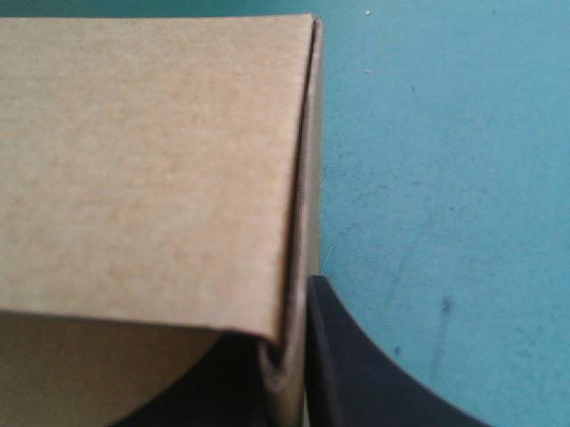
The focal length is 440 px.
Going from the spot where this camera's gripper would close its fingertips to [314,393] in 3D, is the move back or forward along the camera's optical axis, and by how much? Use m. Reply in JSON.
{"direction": "back", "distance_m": 0.035}

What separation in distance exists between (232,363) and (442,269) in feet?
0.69

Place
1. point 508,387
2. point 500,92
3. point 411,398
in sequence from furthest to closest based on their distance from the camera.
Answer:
point 500,92, point 508,387, point 411,398

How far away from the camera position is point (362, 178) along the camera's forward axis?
11.18 inches

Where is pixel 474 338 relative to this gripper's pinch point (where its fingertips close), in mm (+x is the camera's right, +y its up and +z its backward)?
(104, -49, -123)

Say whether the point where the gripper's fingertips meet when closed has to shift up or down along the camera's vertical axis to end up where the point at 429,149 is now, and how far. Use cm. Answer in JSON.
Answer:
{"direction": "up", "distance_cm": 6.0}

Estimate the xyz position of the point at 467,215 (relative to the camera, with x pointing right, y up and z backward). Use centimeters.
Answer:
(11.2, -1.4, -27.0)

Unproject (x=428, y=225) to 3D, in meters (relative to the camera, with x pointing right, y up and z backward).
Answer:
(0.088, -0.020, -0.270)

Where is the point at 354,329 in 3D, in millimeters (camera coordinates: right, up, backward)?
(15, -28, -91)

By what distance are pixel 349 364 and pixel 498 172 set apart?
0.24 m

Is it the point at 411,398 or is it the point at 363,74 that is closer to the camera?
the point at 411,398

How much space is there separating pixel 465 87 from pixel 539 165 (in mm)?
70

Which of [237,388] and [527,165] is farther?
[527,165]

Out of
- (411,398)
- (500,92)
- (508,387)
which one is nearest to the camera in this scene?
(411,398)

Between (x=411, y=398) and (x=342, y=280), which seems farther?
(x=342, y=280)

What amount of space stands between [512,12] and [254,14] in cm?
18.9

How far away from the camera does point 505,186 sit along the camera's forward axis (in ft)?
0.90

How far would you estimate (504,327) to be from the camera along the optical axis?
0.25m

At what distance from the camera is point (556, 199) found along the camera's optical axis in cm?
26.8

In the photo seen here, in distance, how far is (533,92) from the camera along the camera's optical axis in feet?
0.97

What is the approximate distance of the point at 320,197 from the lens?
0.28 m

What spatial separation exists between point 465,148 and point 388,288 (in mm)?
105

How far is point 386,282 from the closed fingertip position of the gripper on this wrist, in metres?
0.15

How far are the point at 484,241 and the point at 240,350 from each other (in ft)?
0.73

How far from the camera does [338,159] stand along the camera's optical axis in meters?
0.29

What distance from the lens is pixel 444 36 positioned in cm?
31.9

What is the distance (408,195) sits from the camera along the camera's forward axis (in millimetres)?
278
